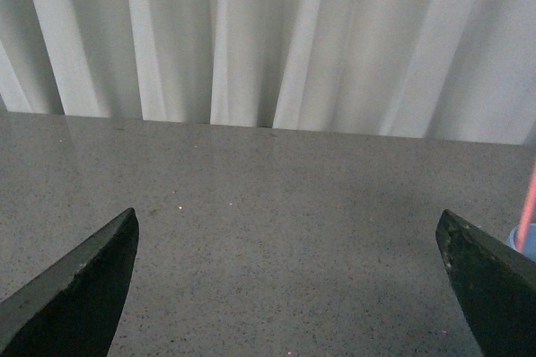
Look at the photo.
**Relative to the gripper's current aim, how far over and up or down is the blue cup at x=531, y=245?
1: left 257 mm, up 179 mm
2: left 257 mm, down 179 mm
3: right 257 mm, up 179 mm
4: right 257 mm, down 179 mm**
4

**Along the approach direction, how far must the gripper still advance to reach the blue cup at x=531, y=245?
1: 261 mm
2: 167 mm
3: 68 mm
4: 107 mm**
2

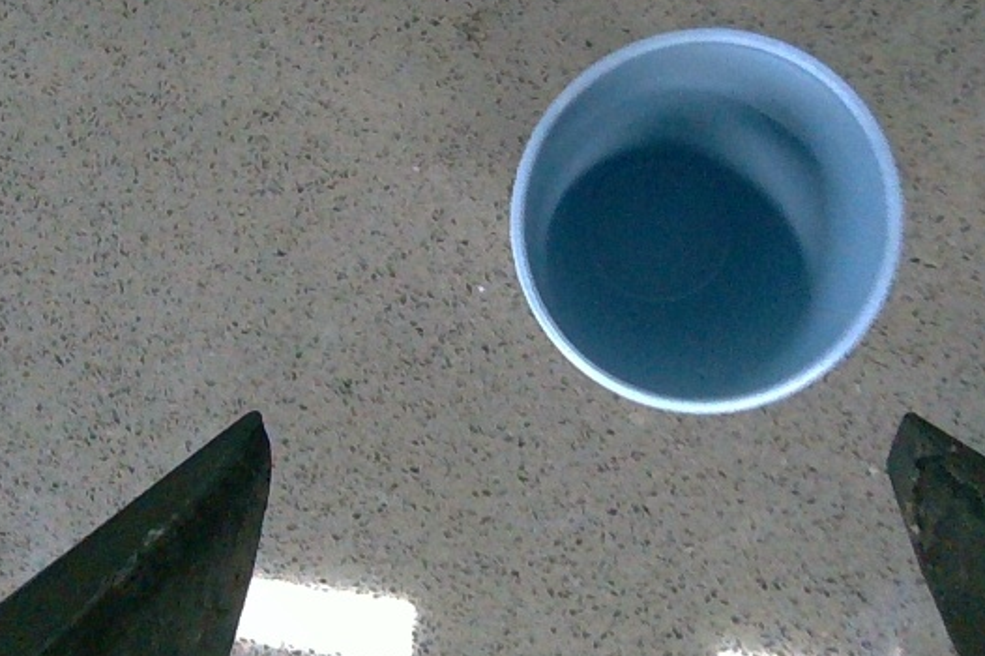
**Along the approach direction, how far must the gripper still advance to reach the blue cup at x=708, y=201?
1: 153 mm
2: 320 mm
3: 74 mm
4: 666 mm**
1

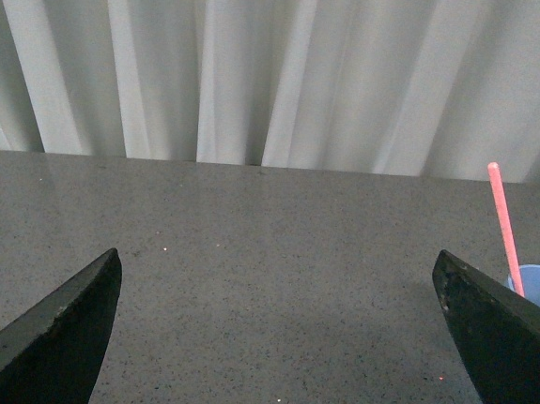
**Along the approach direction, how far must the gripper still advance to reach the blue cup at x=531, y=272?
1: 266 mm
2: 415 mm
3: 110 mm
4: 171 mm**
4

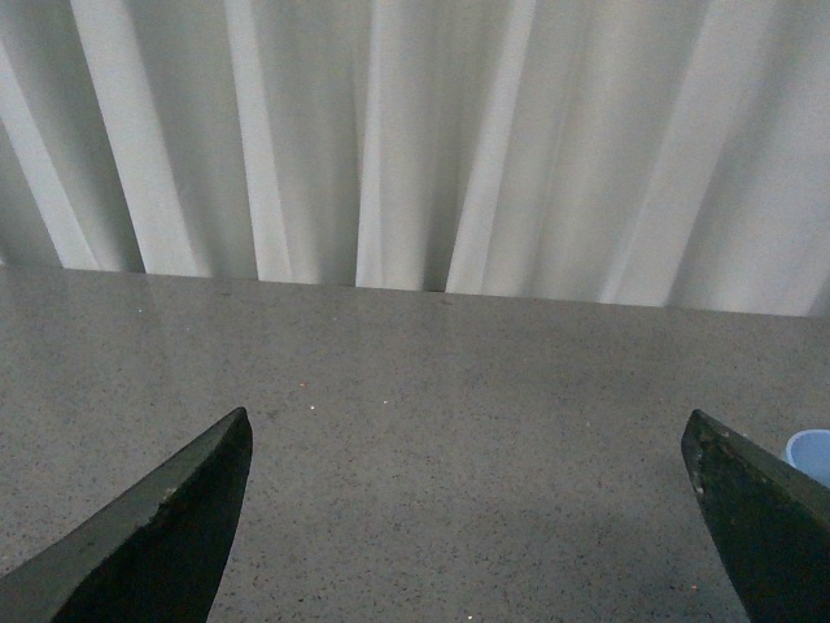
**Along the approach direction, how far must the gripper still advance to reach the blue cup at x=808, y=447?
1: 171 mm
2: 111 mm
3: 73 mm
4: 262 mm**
1

